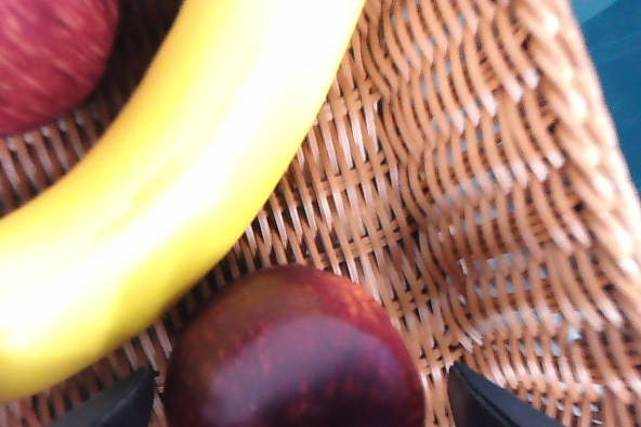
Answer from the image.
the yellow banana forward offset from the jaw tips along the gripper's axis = 0.6 centimeters
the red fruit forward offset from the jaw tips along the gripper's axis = 0.9 centimeters
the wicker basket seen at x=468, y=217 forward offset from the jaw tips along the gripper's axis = 3.5 centimeters
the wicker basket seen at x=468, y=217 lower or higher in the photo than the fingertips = higher
